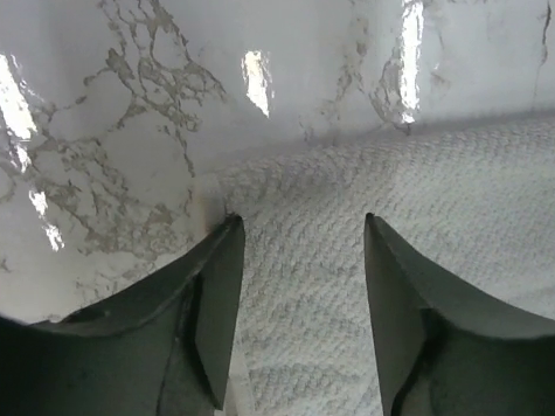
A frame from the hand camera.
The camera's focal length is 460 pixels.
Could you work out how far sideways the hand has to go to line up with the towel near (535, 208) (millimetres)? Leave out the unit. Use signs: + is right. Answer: 107
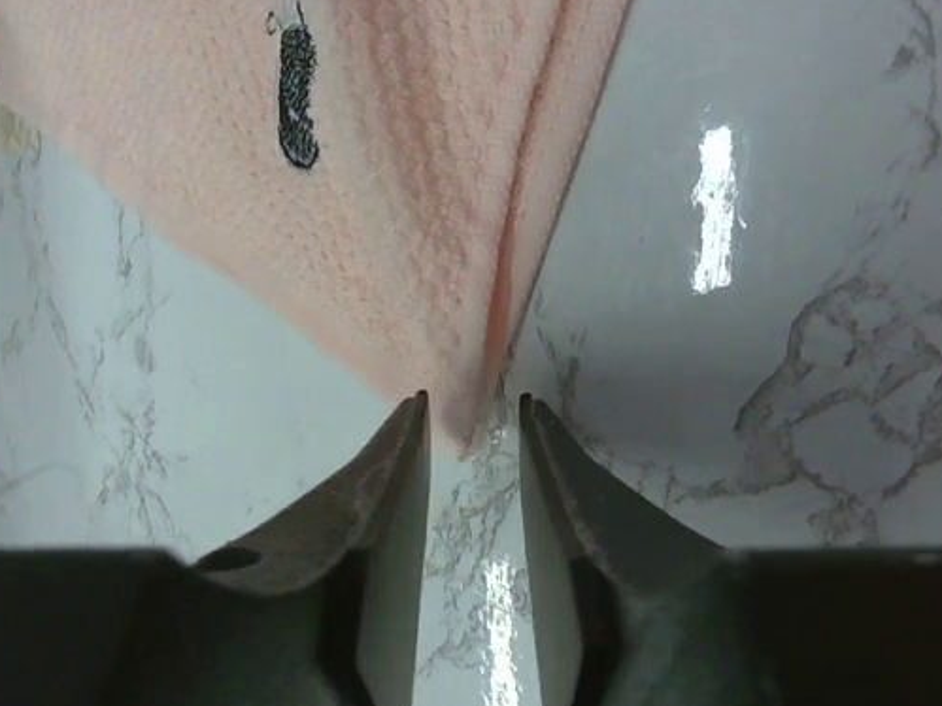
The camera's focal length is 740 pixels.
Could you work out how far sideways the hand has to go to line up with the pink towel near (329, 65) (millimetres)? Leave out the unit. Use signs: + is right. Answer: -30
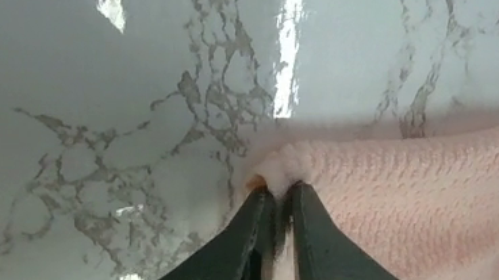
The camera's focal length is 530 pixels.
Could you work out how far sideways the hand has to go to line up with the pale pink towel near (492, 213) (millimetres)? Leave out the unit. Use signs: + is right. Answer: 93
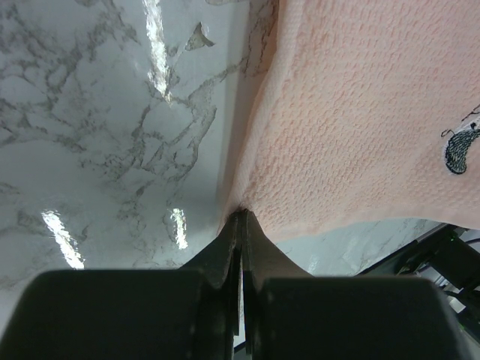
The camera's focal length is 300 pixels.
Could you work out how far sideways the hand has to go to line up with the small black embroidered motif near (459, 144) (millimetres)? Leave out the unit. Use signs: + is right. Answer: 147
